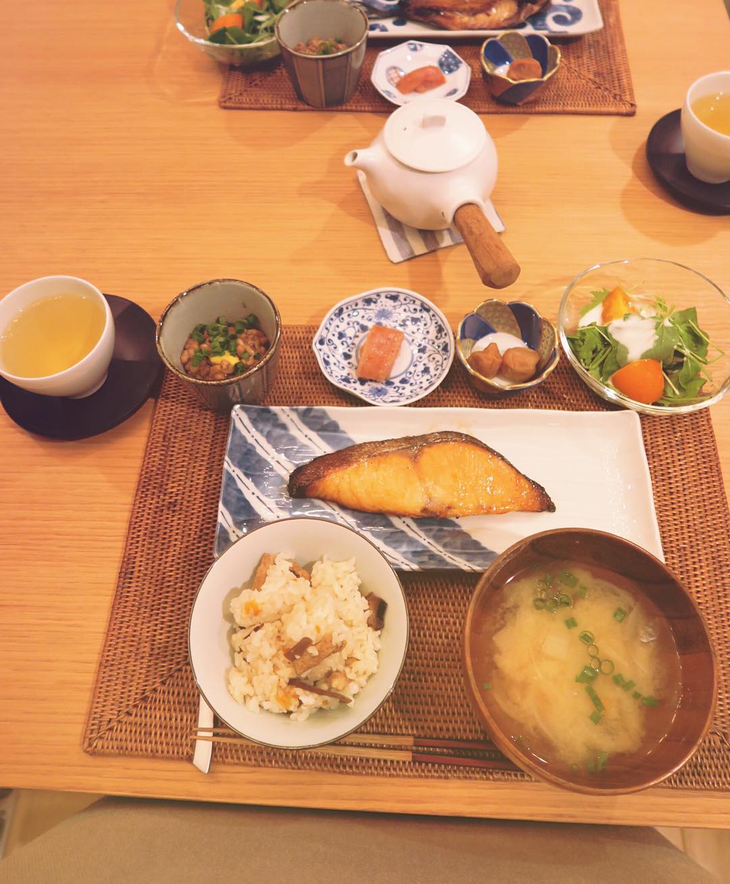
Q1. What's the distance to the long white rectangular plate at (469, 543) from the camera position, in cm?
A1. about 41.7 centimeters

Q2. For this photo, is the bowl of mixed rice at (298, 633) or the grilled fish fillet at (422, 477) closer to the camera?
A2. the bowl of mixed rice

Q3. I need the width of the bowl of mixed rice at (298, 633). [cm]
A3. about 11.0 centimeters

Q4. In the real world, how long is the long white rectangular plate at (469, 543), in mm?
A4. about 240 millimeters

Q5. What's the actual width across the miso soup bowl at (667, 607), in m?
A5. about 0.123 meters

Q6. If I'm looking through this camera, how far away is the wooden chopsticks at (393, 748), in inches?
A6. about 14.8 inches

